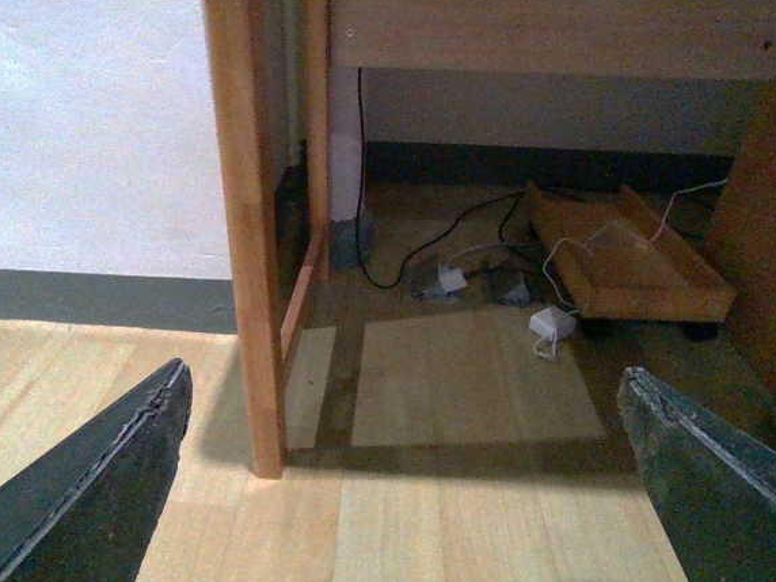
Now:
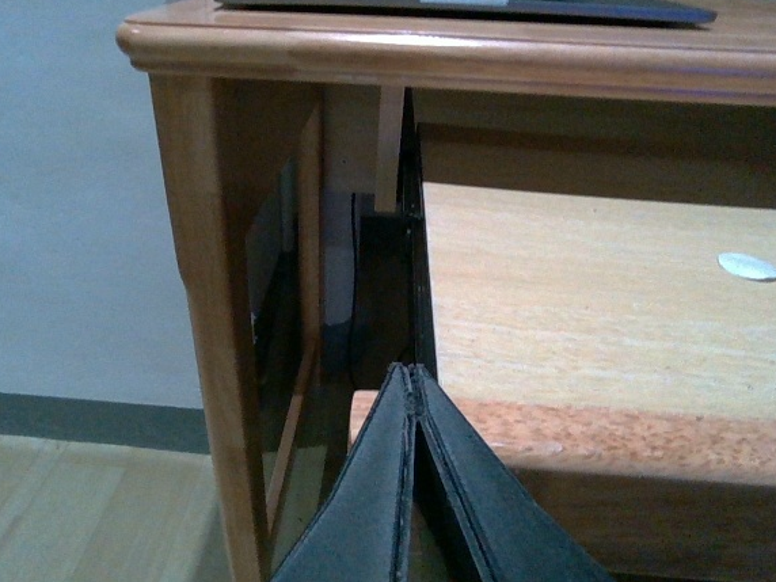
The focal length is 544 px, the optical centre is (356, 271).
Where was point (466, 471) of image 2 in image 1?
on the gripper
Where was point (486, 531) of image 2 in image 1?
on the gripper
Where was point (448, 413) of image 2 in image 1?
on the gripper
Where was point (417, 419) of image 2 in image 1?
on the gripper
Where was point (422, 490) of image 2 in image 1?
on the gripper
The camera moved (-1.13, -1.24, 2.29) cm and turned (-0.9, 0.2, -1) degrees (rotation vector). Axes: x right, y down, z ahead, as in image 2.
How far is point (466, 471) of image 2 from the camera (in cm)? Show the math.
In image 1: it moves with the camera, so can't triangulate
Depth ≈ 7.2 cm
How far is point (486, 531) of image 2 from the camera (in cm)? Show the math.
In image 1: it moves with the camera, so can't triangulate
Depth ≈ 6.2 cm
